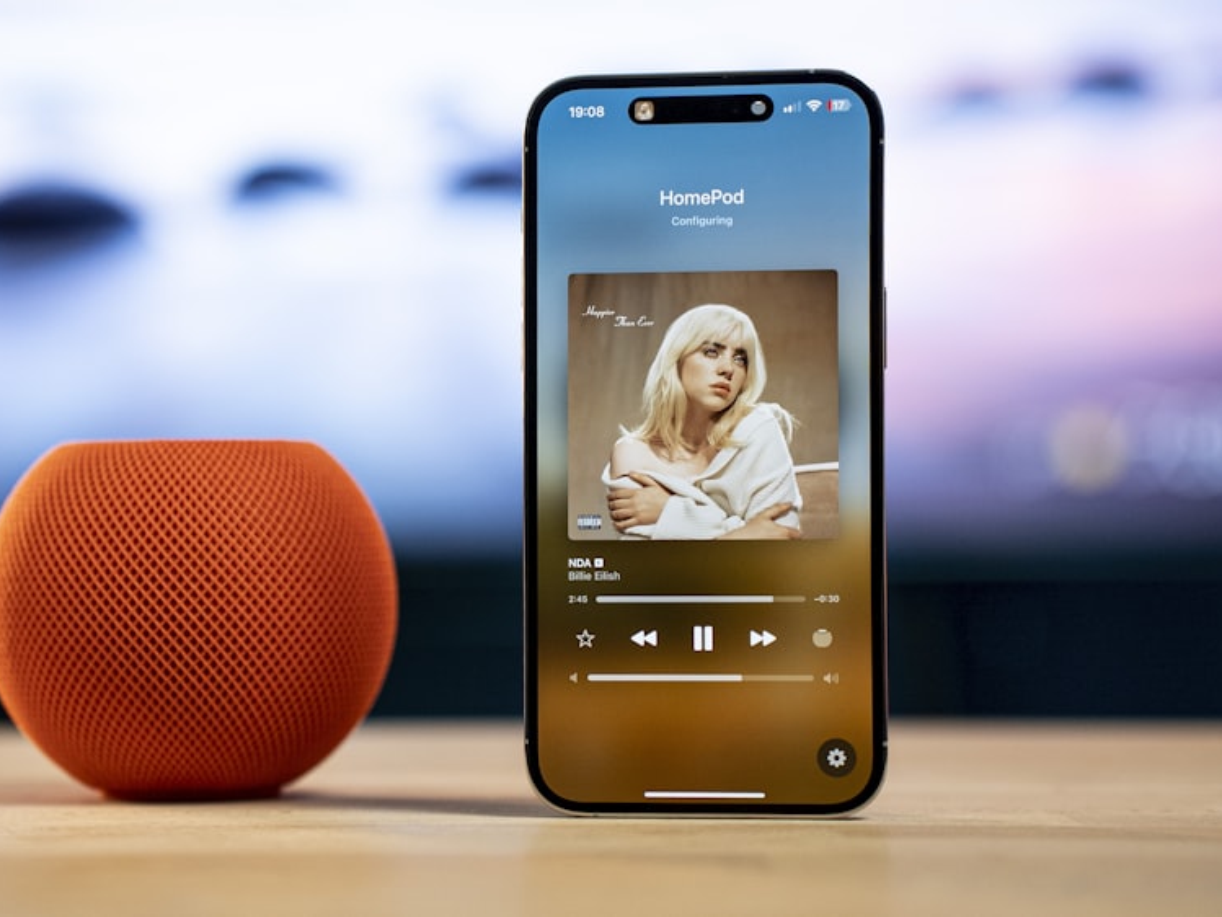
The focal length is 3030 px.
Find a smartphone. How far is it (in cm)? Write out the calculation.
Position in the image: (707, 442)
Edges: (700, 77), (713, 815)
Size in the image = sqrt((713 - 700)**2 + (815 - 77)**2) = 738 px
True size ~ 16.5 cm
Depth = focal length * true size / size in the image = 3030 * 16.5 / 738 = 67.7 cm
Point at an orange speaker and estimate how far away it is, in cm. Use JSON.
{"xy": [188, 614], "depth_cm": 68.8}
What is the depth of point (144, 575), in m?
0.69
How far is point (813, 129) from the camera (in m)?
0.69
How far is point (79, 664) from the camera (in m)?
0.69
